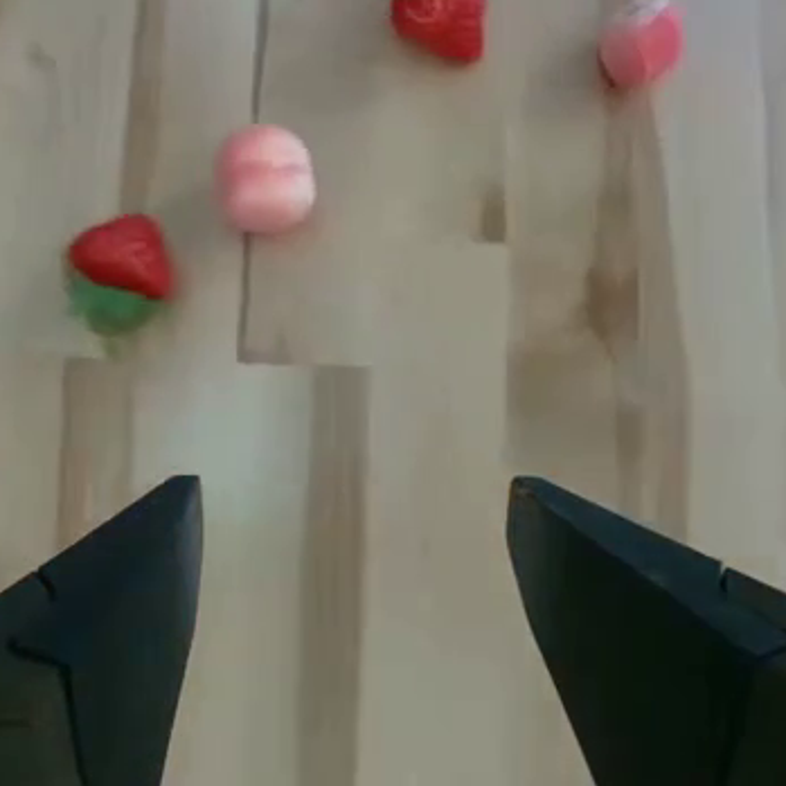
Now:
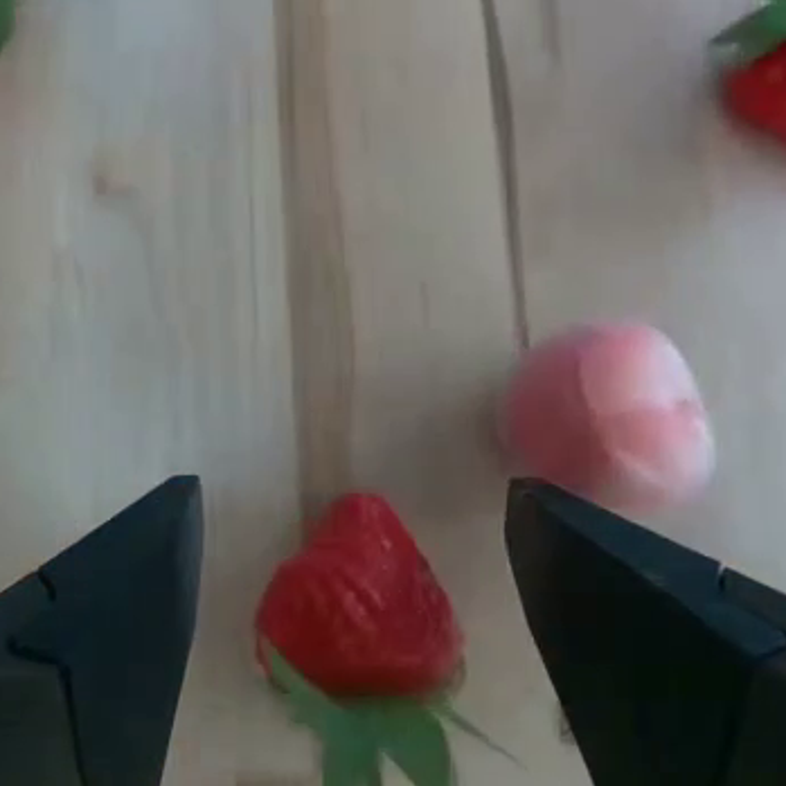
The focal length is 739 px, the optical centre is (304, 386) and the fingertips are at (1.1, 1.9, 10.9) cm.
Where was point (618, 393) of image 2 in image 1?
[248, 155]
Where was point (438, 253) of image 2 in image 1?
[211, 103]
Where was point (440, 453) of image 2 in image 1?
[193, 208]
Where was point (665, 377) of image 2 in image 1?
[283, 152]
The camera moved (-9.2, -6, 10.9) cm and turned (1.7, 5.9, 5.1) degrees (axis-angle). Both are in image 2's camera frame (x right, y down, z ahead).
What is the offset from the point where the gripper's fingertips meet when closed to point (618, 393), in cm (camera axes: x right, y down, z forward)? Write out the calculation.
In image 1: (248, 155)
Lens distortion: small
Corrected for the turn = (248, 155) rotated by (-1.7, -5.9, -5.1) degrees = (152, 185)
Parallax in x = 152 - 618 = -466 px
Pixels from centre = 152 - 304 = -152 px
Depth = (focal length × move right - pixels from centre × move ahead) / parallax = (739 × (-9.2) - (-152) × 10.9) / (-466) = (-6798.8 - (-1656.8)) / (-466) = -5142 / (-466) = 11.0 cm
Right of the camera = (x - centre x) × depth / focal length = (618 - 304) × 11.0 / 739 = 4.7 cm
Down from the camera = (y - centre y) × depth / focal length = (393 - 386) × 11.0 / 739 = 0.1 cm
From the fingertips = (right, down, depth) - fingertips = (4.7, 0.1, 11.0) - (1.1, 1.9, 10.9) = (3.6, -1.8, 0.1) cm
Between the fingers? maybe
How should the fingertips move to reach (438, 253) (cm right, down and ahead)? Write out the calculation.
In image 1: (211, 103)
Lens distortion: small
Corrected for the turn = (211, 103) rotated by (-1.7, -5.9, -5.1) degrees = (110, 135)
Parallax in x = 110 - 438 = -328 px
Pixels from centre = 110 - 304 = -194 px
Depth = (focal length × move right - pixels from centre × move ahead) / parallax = (739 × (-9.2) - (-194) × 10.9) / (-328) = (-6798.8 - (-2114.6)) / (-328) = -4684.2 / (-328) = 14.3 cm
Right of the camera = (x - centre x) × depth / focal length = (438 - 304) × 14.3 / 739 = 2.6 cm
Down from the camera = (y - centre y) × depth / focal length = (253 - 386) × 14.3 / 739 = -2.6 cm
From the fingertips = (right, down, depth) - fingertips = (2.6, -2.6, 14.3) - (1.1, 1.9, 10.9) = (1.5, -4.5, 3.4) cm
Between the fingers? no
